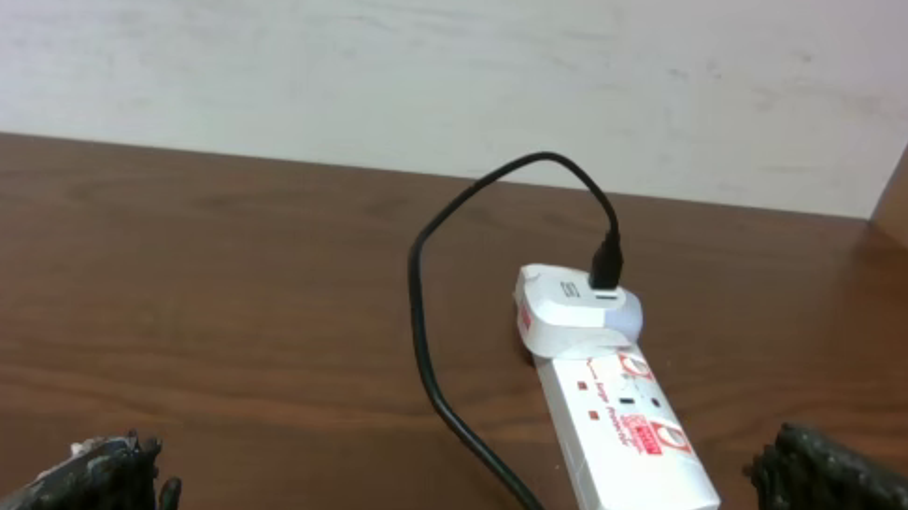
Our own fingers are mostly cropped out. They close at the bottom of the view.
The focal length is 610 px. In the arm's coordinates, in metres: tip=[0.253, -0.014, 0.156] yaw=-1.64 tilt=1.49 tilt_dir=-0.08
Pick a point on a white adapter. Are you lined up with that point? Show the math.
White adapter: at (645, 492)
Spot straight below the gripper: below the picture
Gap right in the picture ~ 0.106 m
Gap up in the picture ~ 0.123 m
Picture right, in the arm's axes = (cos(yaw), sin(yaw)) = (cos(-1.64), sin(-1.64)) = (-0.069, -0.998)
Picture up, in the arm's axes = (-sin(yaw), cos(yaw)) = (0.998, -0.069)
Move = gap right * picture right + gap up * picture up = 0.106 * (-0.069, -0.998) + 0.123 * (0.998, -0.069) = (0.115, -0.114) m
Goal = tip + move = (0.253, -0.014) + (0.115, -0.114) = (0.368, -0.128) m
Distance to move = sqrt(0.115**2 + (-0.114)**2) = 0.162 m
Lined up (within 0.02 m)? 0.162 >= 0.02, so no
